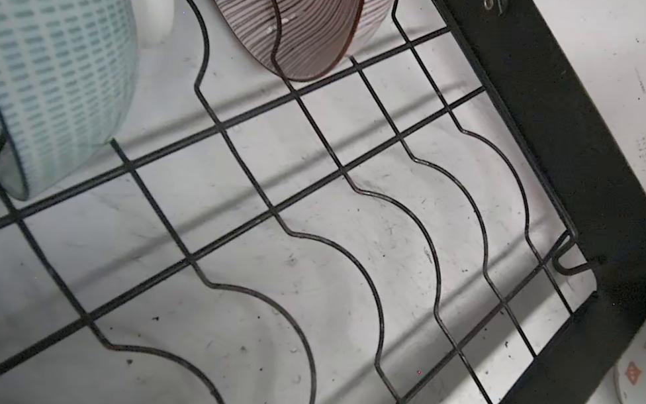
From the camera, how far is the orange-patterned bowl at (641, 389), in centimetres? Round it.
Around 18 cm.
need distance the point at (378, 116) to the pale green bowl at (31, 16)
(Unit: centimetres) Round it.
Around 14 cm.
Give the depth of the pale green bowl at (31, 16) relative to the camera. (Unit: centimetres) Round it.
Around 12 cm.
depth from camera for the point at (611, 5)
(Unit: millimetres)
Around 346 mm.
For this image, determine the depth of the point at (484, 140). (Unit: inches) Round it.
Around 10 in.
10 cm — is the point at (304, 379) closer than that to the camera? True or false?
False.
